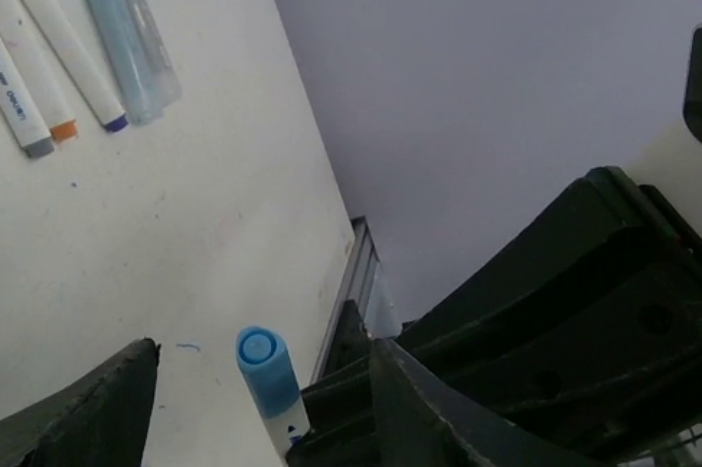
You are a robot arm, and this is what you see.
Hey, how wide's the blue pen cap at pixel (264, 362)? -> 12 mm
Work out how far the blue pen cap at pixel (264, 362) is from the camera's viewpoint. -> 139 mm
